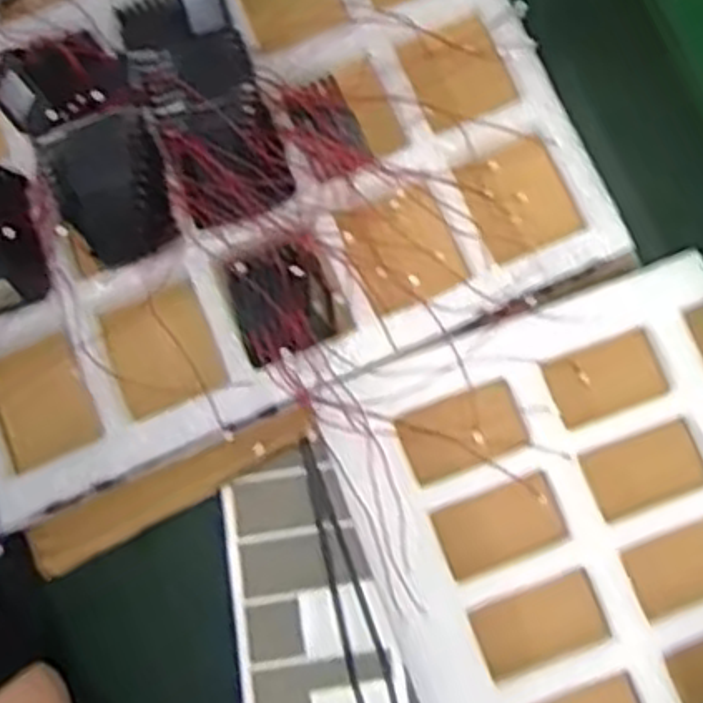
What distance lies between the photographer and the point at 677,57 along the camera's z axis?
1.395 feet

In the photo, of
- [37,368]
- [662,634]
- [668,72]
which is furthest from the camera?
[668,72]

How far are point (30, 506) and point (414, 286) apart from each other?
0.15m

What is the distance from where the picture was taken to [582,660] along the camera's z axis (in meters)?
0.35

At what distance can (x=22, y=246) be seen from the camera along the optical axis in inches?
13.86

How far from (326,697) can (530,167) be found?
0.696 feet

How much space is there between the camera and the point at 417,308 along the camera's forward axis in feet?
1.18

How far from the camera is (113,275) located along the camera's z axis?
14.35 inches

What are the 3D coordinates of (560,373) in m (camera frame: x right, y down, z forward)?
(0.077, 0.008, 0.366)

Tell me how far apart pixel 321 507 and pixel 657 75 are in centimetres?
24.0

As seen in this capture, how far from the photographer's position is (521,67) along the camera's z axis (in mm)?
362

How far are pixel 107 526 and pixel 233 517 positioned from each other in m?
0.05

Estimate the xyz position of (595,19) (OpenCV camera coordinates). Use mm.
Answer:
(109, -149, 426)

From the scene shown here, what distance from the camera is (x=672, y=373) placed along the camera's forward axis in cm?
35.5

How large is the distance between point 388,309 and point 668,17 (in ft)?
0.63

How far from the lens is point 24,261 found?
1.160 ft

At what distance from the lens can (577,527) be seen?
0.35 meters

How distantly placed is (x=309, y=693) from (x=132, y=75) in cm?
23.5

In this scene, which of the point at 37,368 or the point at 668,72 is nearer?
the point at 37,368

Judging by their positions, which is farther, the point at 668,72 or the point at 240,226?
the point at 668,72

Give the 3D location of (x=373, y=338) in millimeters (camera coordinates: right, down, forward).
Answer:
(8, -5, 358)

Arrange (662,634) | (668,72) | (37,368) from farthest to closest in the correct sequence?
(668,72) → (37,368) → (662,634)

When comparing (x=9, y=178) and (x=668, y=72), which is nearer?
(x=9, y=178)
